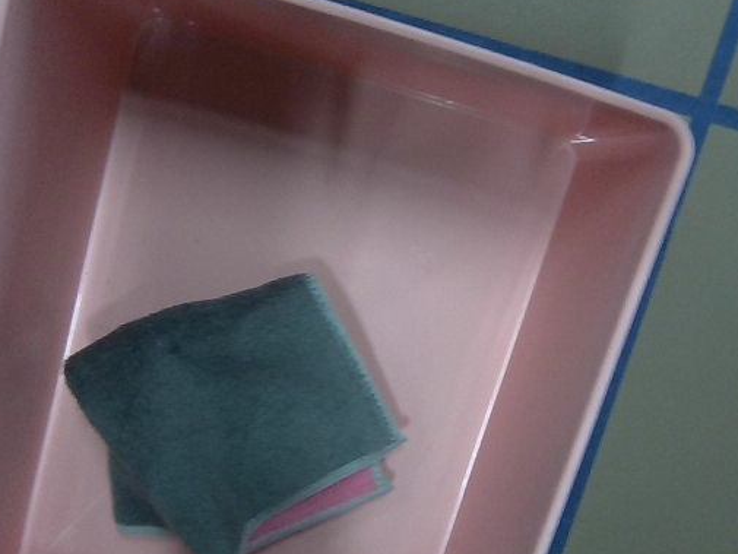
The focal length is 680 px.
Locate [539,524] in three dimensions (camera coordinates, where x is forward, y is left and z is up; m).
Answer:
(0.267, -0.068, -0.098)

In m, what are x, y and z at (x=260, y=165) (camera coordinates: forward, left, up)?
(0.338, 0.054, 0.055)

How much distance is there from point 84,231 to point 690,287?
310mm

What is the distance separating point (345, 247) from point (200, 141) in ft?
0.290

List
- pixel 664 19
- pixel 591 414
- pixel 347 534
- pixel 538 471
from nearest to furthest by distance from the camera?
pixel 591 414 → pixel 538 471 → pixel 664 19 → pixel 347 534

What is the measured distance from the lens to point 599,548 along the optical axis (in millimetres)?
376

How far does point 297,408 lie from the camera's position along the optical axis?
34.6 centimetres

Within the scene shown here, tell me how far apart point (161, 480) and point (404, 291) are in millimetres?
148

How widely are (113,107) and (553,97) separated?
0.674 ft

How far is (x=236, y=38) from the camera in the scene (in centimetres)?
32.1

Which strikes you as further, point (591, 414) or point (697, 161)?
point (697, 161)

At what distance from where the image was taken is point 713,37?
0.324m

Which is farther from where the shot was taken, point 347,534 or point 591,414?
point 347,534

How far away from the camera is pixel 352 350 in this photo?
13.35 inches

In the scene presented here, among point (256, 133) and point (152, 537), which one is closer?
point (256, 133)

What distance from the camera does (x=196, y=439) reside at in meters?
0.336

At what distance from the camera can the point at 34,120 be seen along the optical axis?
0.265m

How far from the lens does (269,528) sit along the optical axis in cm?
35.6

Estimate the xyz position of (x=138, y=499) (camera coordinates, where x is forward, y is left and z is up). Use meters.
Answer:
(0.361, 0.120, -0.116)

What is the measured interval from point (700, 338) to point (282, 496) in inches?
9.24

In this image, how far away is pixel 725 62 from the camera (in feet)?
1.070

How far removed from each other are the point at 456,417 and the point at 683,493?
135 mm

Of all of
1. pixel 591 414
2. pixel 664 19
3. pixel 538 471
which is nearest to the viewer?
pixel 591 414
